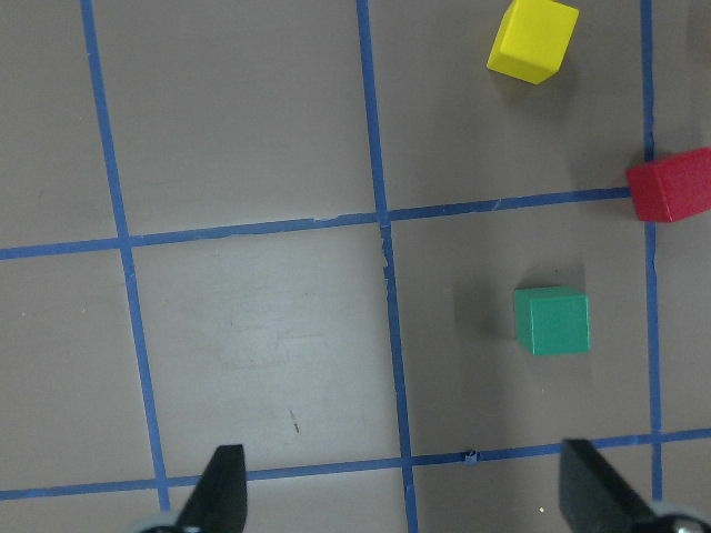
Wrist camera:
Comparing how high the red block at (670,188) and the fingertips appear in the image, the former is higher.
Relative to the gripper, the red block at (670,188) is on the right.
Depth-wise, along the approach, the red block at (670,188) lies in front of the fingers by 26.8 cm.
